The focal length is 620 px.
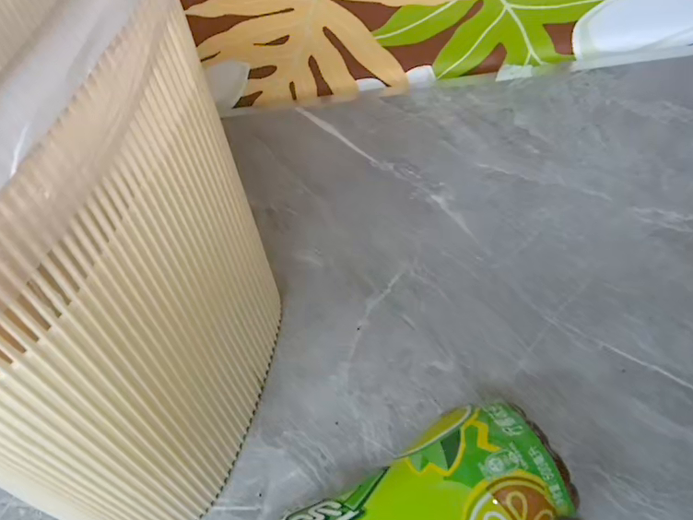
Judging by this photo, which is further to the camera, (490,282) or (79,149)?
(490,282)

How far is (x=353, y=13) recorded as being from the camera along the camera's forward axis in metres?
0.529

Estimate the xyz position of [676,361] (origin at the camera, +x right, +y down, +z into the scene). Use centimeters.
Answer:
(17.0, 4.8, 38.1)

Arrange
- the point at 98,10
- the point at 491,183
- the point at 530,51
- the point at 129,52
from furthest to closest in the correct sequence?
1. the point at 530,51
2. the point at 491,183
3. the point at 129,52
4. the point at 98,10

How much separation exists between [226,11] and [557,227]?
316mm

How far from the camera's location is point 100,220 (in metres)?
0.219

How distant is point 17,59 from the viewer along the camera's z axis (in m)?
0.165

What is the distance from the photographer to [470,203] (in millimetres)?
466

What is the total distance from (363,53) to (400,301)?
0.237 metres

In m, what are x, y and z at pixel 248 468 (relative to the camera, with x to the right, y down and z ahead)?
(-0.062, 0.117, 0.384)

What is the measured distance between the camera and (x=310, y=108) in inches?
22.17

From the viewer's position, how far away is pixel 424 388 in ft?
1.298

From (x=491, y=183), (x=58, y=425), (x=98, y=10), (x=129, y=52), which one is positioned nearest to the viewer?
(x=98, y=10)

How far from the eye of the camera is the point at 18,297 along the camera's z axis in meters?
0.194

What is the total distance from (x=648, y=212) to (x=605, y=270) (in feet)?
0.166

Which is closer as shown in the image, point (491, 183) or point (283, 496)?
point (283, 496)

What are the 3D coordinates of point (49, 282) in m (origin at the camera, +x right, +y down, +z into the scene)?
(-0.104, 0.008, 0.203)

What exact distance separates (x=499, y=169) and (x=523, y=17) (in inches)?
5.26

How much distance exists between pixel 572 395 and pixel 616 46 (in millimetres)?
293

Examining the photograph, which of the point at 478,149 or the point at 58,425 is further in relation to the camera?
the point at 478,149

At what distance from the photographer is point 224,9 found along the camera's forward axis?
0.531 m

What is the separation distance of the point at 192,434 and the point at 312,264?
168 millimetres

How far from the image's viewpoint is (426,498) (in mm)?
296
